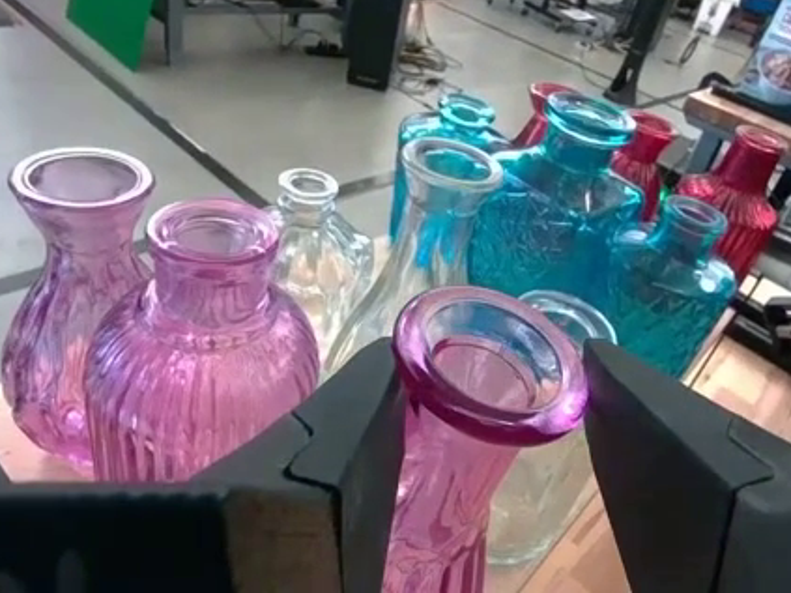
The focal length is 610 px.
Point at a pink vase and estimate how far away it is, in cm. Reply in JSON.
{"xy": [79, 188], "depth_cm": 17.3}
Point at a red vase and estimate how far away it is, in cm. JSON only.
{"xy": [732, 188], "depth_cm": 33.9}
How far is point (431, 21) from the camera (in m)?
4.985
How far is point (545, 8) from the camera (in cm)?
546.7
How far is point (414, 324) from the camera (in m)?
0.103
